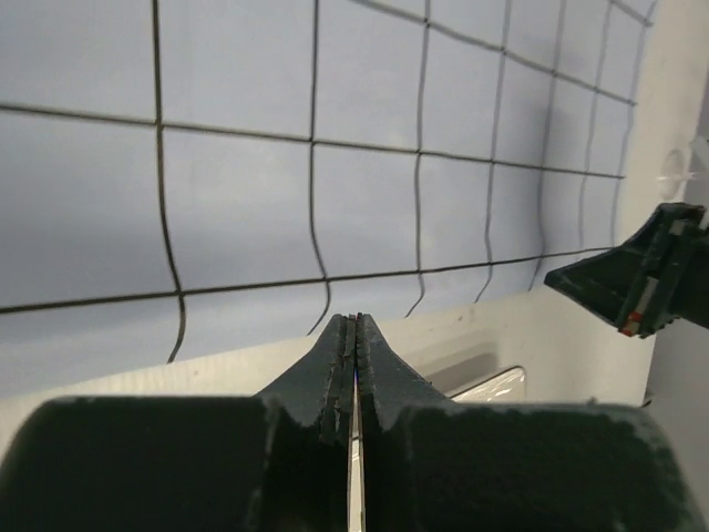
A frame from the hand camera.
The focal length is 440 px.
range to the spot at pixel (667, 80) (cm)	53
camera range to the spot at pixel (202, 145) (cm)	21
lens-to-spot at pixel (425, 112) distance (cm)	29
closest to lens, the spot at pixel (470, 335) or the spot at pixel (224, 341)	spot at pixel (224, 341)
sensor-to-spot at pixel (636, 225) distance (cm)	55
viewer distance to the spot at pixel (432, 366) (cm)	36
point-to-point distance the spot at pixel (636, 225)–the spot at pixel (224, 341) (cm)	54
